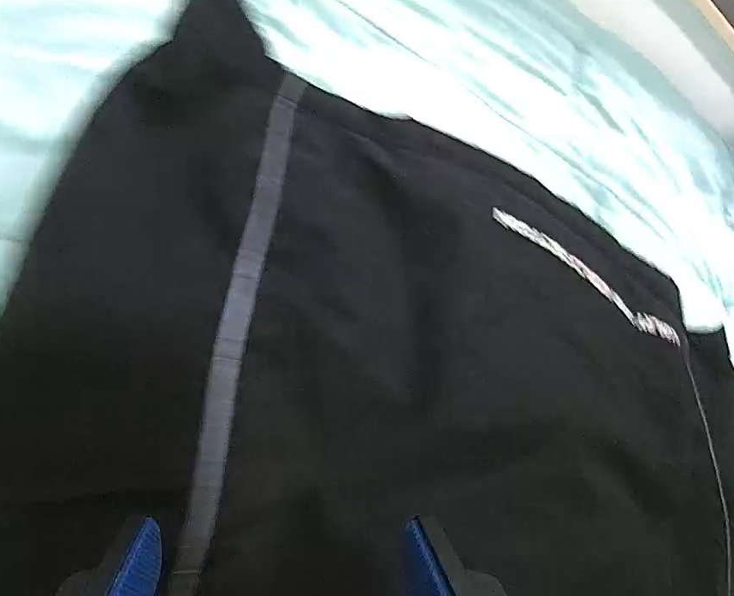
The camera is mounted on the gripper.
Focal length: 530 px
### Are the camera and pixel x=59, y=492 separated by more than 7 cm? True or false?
True.

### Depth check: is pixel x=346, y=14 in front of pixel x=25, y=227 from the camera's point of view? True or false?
False.

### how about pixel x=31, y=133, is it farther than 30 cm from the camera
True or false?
False.

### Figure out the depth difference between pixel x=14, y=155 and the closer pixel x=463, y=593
Around 12.9 cm.

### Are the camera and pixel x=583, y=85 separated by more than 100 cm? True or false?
False.

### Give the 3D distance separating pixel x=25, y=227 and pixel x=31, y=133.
Around 5.7 cm.

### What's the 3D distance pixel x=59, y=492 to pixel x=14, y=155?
Around 17.0 cm.

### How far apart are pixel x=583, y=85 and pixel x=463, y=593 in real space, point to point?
Around 65.4 cm.

